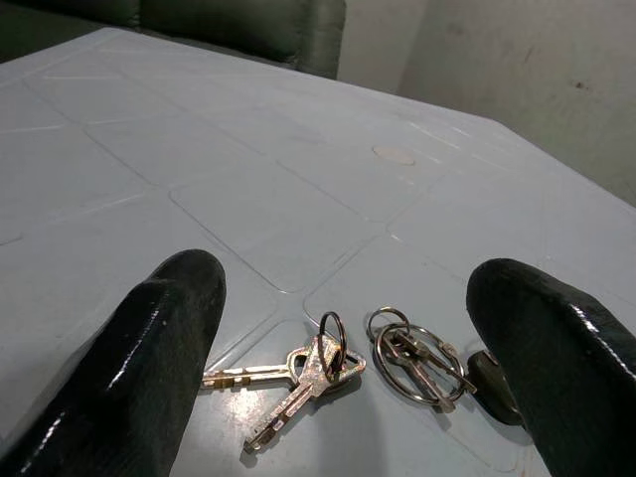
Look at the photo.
Operator: Which is the more faraway one, point (524, 325) or point (38, 164)?
Robot: point (38, 164)
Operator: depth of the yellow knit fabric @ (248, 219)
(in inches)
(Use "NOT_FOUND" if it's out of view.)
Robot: NOT_FOUND
Operator: At which pixel can you see any keys, and how far away, in inches? (Use "NOT_FOUND" if it's out of view.)
Robot: (426, 369), 6.8 in
